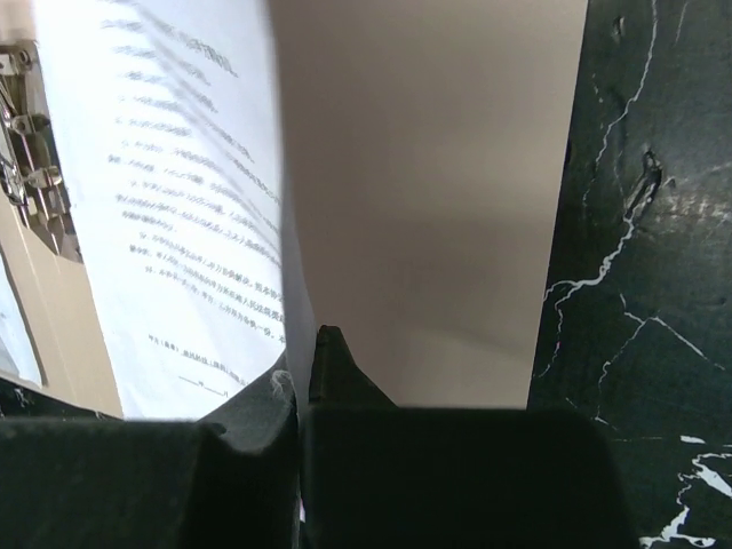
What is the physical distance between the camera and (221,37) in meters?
0.156

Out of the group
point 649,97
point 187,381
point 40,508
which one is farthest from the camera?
point 187,381

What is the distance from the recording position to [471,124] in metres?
0.140

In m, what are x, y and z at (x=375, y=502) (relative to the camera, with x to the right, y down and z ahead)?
(0.001, 0.014, 0.030)

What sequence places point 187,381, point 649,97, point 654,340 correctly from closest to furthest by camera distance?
point 649,97, point 654,340, point 187,381

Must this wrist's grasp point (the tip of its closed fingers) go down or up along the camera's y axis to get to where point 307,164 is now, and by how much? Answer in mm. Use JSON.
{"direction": "up", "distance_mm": 56}

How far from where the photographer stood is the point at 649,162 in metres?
0.129

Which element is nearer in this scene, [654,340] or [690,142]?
[690,142]

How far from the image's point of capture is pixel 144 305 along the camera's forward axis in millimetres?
227

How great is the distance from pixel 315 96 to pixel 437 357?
0.319ft

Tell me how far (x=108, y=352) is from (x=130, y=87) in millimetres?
144

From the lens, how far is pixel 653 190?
13.1 cm

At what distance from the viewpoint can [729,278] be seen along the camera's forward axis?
0.437 ft

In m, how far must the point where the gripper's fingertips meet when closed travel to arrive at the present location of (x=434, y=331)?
0.046

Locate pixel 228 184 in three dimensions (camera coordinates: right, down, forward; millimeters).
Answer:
(-50, -33, 178)

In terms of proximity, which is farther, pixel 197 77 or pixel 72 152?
pixel 72 152

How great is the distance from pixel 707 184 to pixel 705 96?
21 mm

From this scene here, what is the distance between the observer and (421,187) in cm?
15.4

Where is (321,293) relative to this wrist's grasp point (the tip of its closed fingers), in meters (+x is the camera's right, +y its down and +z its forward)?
(-0.002, -0.012, 0.037)

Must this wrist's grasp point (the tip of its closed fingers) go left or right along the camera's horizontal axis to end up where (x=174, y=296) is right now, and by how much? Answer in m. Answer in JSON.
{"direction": "left", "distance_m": 0.070}

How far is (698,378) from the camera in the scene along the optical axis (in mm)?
147

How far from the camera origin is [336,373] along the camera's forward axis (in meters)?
0.101

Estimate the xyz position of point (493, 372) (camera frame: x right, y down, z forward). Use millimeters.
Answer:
(43, 33, 171)

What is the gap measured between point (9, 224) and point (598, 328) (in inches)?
10.83

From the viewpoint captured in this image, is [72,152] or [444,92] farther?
[72,152]

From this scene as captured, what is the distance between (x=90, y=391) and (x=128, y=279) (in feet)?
0.345

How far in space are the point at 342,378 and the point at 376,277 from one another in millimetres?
78
